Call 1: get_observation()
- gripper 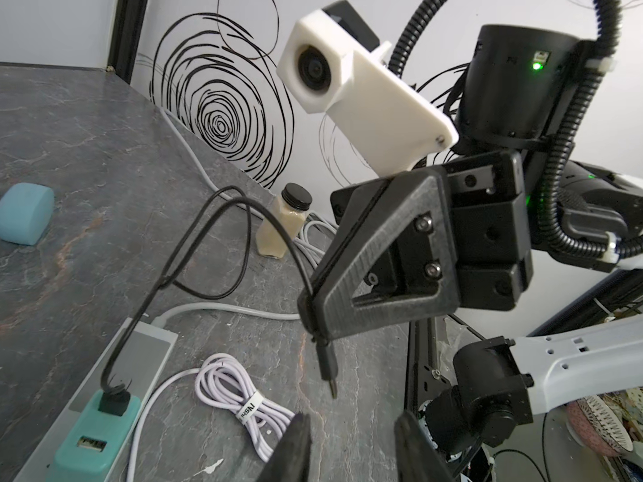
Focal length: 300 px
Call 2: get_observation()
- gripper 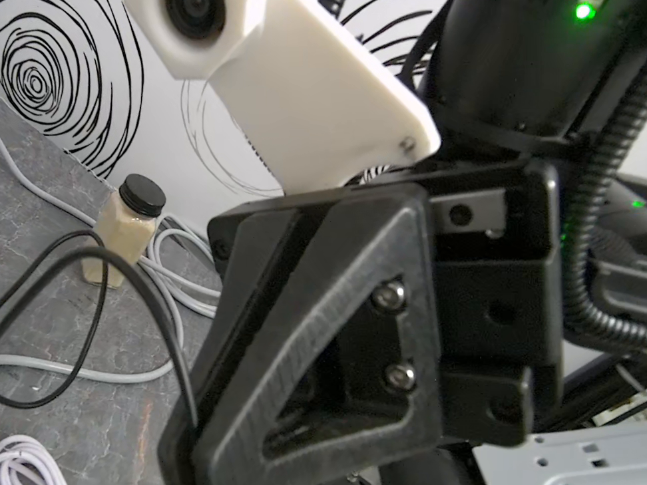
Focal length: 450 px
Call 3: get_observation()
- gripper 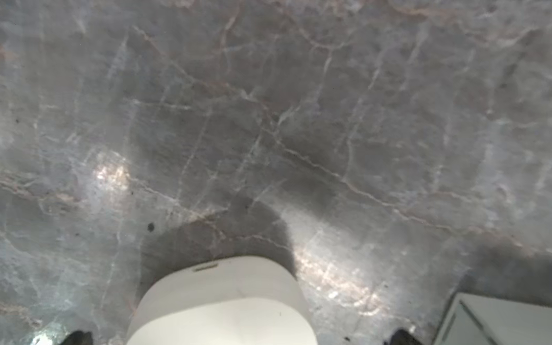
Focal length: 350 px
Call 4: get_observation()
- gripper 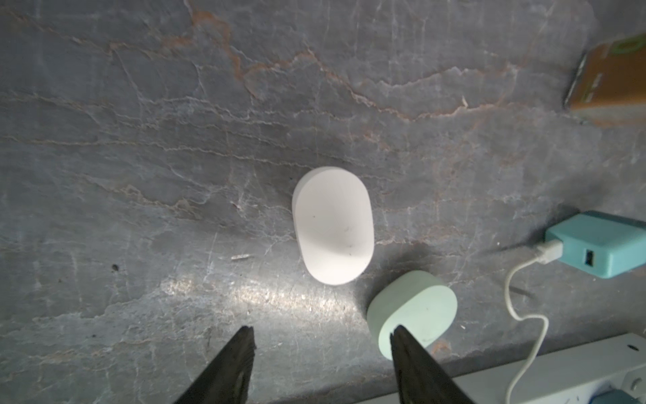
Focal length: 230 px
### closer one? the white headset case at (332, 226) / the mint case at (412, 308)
the white headset case

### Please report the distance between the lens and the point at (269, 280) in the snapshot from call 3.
approx. 0.111 m

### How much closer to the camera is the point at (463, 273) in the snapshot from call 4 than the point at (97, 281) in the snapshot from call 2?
0.226 m

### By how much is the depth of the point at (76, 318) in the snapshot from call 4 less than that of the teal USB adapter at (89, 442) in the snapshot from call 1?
0.056 m

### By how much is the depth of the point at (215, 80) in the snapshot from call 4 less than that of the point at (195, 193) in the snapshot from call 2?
0.487 m

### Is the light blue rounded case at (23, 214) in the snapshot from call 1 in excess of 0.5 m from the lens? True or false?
false

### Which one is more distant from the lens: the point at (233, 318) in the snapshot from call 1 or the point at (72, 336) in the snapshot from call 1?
the point at (233, 318) in the snapshot from call 1

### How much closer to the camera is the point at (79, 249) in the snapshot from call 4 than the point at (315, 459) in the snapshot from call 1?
0.184 m

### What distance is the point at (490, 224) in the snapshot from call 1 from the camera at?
approx. 0.136 m

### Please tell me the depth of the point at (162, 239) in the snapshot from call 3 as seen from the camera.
approx. 0.118 m

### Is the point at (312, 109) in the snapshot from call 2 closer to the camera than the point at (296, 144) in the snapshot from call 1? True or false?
true

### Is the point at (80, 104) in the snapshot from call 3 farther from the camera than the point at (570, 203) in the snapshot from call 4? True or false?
false

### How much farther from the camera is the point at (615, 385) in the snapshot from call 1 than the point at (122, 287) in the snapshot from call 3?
0.156 m

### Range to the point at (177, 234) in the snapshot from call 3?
approx. 0.118 m

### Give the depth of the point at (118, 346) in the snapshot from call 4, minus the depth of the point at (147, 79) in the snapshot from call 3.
0.030 m

